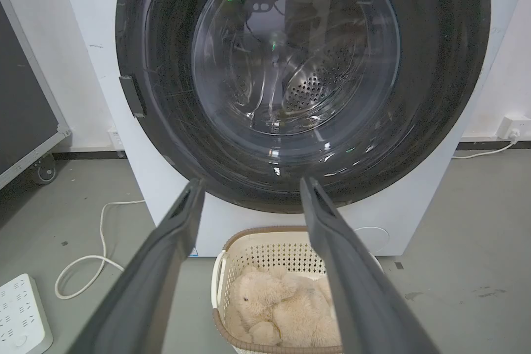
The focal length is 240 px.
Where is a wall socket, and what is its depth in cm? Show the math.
Location: (513, 122)
Edges: (507, 139), (518, 115)
Span in the image = √((518 − 507)² + (139 − 115)²) = 26 px
Physical span ≈ 9.9 cm
Depth = focal length × physical span / span in the image = 240 × 9.9 / 26 = 91.4 cm
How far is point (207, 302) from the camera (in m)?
0.563
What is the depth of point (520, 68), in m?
0.813
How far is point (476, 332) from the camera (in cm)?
47.6
